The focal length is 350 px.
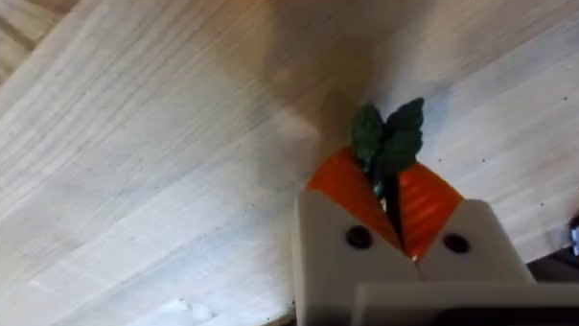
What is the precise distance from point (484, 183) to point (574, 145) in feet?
0.180

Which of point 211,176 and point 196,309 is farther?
point 196,309

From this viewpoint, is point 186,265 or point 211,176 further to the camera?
point 186,265

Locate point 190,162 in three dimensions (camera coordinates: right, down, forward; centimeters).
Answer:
(-5.5, 0.0, 19.2)

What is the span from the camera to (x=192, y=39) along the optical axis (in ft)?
0.519

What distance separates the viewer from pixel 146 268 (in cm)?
23.7

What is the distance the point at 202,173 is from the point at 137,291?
0.383 feet

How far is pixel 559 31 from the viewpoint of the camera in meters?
0.173

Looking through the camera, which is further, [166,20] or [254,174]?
[254,174]

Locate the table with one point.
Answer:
(123, 180)

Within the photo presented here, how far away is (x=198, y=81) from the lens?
6.60 inches

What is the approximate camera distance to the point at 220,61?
164mm

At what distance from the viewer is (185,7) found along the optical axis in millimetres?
150

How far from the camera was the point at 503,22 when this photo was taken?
0.551 feet

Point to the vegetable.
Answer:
[390, 142]

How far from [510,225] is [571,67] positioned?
0.117 meters

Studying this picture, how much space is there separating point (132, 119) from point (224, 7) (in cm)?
7.2

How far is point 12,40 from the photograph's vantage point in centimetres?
14.9

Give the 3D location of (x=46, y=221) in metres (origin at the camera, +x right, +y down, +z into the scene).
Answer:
(-0.144, 0.035, 0.204)
